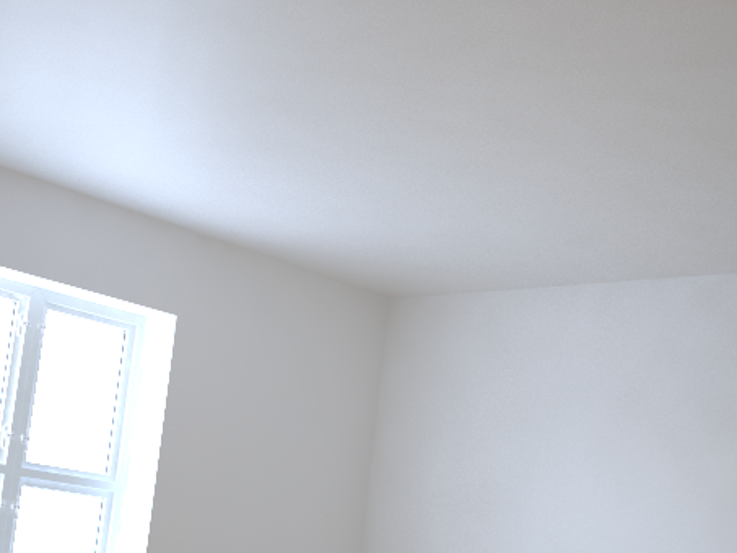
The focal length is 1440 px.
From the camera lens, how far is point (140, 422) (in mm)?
6368

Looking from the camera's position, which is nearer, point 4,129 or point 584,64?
point 584,64

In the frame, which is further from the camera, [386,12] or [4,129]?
[4,129]

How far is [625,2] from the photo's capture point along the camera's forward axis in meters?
3.61

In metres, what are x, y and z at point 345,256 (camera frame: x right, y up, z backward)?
(-0.10, 0.09, -6.60)

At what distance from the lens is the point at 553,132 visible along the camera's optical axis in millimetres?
4617

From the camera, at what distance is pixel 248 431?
6.63 meters

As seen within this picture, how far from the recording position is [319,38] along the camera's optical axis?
13.3 ft

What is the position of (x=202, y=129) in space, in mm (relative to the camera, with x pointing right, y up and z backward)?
(-568, 500, -4982)

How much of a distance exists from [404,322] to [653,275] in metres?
1.47

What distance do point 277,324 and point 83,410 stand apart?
1048 mm

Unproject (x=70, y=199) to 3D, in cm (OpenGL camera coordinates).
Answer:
(-123, 32, -600)

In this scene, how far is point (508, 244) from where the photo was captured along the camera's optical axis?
6.07 meters

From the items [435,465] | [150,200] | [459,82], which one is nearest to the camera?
[459,82]

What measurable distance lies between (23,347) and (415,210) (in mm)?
1743

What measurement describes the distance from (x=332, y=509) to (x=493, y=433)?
0.90 meters

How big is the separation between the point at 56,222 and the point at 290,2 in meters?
2.40

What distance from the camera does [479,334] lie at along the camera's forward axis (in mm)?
6974

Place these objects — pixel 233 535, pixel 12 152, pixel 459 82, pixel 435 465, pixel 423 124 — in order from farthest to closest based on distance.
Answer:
pixel 435 465
pixel 233 535
pixel 12 152
pixel 423 124
pixel 459 82

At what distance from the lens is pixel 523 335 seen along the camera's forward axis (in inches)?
267

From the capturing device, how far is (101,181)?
579 centimetres

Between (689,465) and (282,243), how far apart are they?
2.02m

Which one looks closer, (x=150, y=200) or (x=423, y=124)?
(x=423, y=124)
